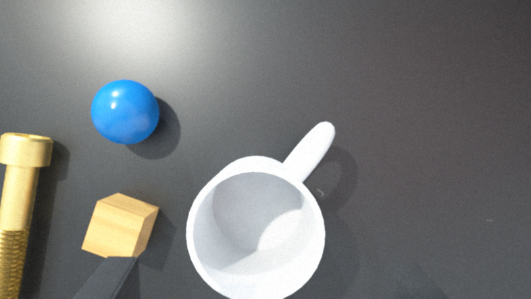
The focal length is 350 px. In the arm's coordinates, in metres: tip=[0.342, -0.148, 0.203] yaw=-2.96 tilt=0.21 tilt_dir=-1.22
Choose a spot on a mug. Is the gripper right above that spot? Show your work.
Mug: pixel (260, 224)
Going straight down, the gripper lands at: (260, 205)
Error right in the picture ≈ 0.000 m
Error up in the picture ≈ -0.013 m
Picture right, in the arm's axes = (cos(yaw), sin(yaw)) = (cos(-2.96), sin(-2.96)) = (-0.984, -0.181)
Picture up, in the arm's axes = (-sin(yaw), cos(yaw)) = (0.181, -0.984)
Move = error right × picture right + error up × picture up = 0.000 × (-0.984, -0.181) + (-0.013) × (0.181, -0.984) = (-0.002, 0.013) m
New position = tip + move = (0.342, -0.148) + (-0.002, 0.013) = (0.340, -0.135) m
Distance to move = √((-0.002)² + 0.013²) = 0.013 m
Lined up (within 0.02 m)? 0.013 < 0.02, so yes
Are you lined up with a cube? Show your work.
Cube: pixel (119, 226)
Going straight down, the gripper lands at: (260, 205)
Error right in the picture ≈ -0.089 m
Error up in the picture ≈ -0.011 m
Picture right, in the arm's axes = (cos(yaw), sin(yaw)) = (cos(-2.96), sin(-2.96)) = (-0.984, -0.181)
Picture up, in the arm's axes = (-sin(yaw), cos(yaw)) = (0.181, -0.984)
Move = error right × picture right + error up × picture up = -0.089 × (-0.984, -0.181) + (-0.011) × (0.181, -0.984) = (0.086, 0.027) m
New position = tip + move = (0.342, -0.148) + (0.086, 0.027) = (0.428, -0.121) m
Distance to move = √(0.086² + 0.027²) = 0.090 m
Lined up (within 0.02 m)? 0.090 ≥ 0.02, so no
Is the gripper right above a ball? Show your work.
Ball: pixel (125, 111)
Going straight down, the gripper lands at: (260, 205)
Error right in the picture ≈ -0.083 m
Error up in the picture ≈ 0.062 m
Picture right, in the arm's axes = (cos(yaw), sin(yaw)) = (cos(-2.96), sin(-2.96)) = (-0.984, -0.181)
Picture up, in the arm's axes = (-sin(yaw), cos(yaw)) = (0.181, -0.984)
Move = error right × picture right + error up × picture up = -0.083 × (-0.984, -0.181) + 0.062 × (0.181, -0.984) = (0.093, -0.046) m
New position = tip + move = (0.342, -0.148) + (0.093, -0.046) = (0.435, -0.194) m
Distance to move = √(0.093² + (-0.046)²) = 0.104 m
Lined up (within 0.02 m)? 0.104 ≥ 0.02, so no
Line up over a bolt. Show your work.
Bolt: pixel (15, 210)
Going straight down, the gripper lands at: (260, 205)
Error right in the picture ≈ -0.163 m
Error up in the picture ≈ -0.004 m
Picture right, in the arm's axes = (cos(yaw), sin(yaw)) = (cos(-2.96), sin(-2.96)) = (-0.984, -0.181)
Picture up, in the arm's axes = (-sin(yaw), cos(yaw)) = (0.181, -0.984)
Move = error right × picture right + error up × picture up = -0.163 × (-0.984, -0.181) + (-0.004) × (0.181, -0.984) = (0.160, 0.033) m
New position = tip + move = (0.342, -0.148) + (0.160, 0.033) = (0.502, -0.115) m
Distance to move = √(0.160² + 0.033²) = 0.163 m
Lined up already (within 0.02 m)? 0.163 ≥ 0.02, so no
